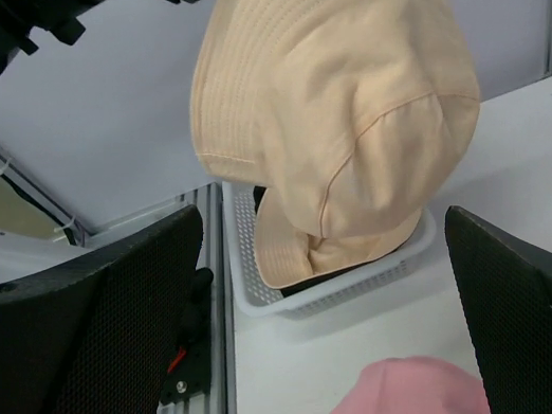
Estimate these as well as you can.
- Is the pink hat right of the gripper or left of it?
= right
